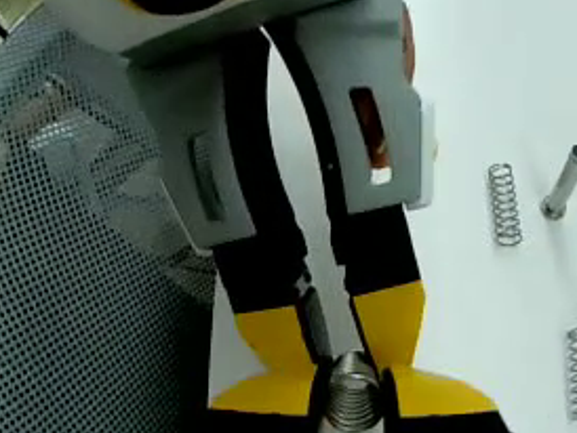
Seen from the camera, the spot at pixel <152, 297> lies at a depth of 10.3 in.
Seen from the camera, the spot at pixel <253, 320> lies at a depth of 5.3 in.
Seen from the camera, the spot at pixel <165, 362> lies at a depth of 10.2 in.
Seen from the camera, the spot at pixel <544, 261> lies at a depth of 8.9 in.
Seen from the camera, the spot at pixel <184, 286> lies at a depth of 11.2 in.
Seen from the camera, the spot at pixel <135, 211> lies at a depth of 10.3 in.
